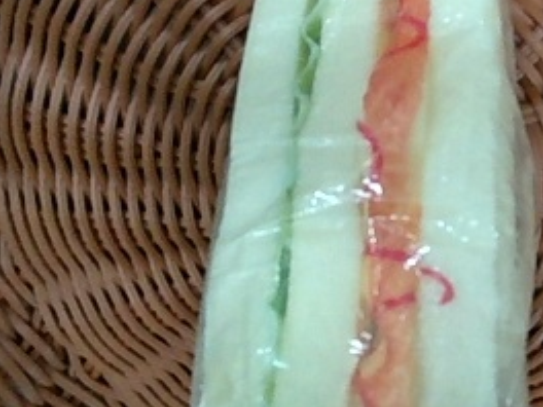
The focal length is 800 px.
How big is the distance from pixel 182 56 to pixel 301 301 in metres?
0.095

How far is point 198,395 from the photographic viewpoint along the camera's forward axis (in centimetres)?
13.5

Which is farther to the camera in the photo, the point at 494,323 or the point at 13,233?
the point at 13,233

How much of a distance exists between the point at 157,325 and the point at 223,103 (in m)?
0.067

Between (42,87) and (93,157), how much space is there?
2.1 centimetres

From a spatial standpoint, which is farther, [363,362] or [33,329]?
[33,329]

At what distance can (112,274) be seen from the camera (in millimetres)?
231

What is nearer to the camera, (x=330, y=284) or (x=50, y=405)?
(x=330, y=284)

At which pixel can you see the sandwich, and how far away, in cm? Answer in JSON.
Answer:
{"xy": [367, 305], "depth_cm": 12.8}

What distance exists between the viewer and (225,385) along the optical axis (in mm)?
132

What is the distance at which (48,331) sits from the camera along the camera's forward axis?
9.67 inches

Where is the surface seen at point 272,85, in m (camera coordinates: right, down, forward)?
(0.001, -0.022, 0.151)

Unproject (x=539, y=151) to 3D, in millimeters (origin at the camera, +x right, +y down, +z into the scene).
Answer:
(66, -13, 190)

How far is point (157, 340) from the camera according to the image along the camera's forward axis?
0.235 m

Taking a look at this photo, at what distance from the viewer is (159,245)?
8.85 inches

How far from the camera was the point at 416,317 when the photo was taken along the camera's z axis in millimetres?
127

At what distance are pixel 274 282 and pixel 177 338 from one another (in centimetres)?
10.5

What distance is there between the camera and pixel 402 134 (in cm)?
13.9
